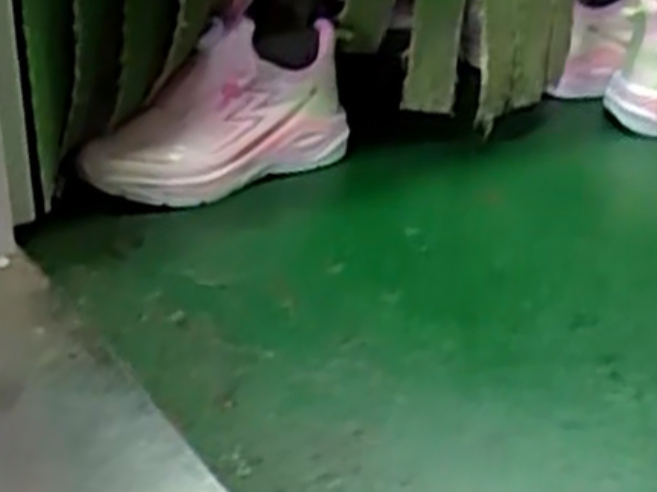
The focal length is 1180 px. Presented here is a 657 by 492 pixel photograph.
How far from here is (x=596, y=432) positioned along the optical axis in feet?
2.142

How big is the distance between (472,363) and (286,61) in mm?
324

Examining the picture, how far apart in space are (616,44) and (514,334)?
469 mm

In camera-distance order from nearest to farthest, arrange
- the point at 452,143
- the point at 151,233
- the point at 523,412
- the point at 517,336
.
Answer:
the point at 523,412, the point at 517,336, the point at 151,233, the point at 452,143

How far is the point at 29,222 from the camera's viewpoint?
793mm

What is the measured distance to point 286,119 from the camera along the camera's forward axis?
0.918m

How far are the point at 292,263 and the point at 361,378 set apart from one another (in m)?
0.139

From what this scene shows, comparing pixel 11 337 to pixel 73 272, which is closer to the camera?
pixel 11 337

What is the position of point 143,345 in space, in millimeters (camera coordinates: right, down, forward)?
(-118, 64, 750)

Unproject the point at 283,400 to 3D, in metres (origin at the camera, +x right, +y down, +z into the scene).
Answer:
(-0.025, 0.087, 0.664)

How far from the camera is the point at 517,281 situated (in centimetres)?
80.4

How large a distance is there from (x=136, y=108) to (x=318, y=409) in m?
0.290

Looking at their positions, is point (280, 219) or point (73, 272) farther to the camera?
point (280, 219)

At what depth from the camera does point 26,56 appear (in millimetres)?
726

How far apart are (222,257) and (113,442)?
0.822 ft

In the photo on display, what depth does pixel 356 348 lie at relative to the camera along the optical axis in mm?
719

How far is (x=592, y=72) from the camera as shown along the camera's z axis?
111.5 cm

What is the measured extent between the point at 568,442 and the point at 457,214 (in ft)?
0.903

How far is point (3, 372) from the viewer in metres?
0.654

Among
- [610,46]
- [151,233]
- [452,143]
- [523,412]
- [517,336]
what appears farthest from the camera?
[610,46]

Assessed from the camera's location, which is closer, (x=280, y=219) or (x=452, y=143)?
(x=280, y=219)

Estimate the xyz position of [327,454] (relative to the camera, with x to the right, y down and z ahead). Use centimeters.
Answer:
(0.0, 11.0, 62.5)

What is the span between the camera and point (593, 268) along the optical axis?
84.8cm
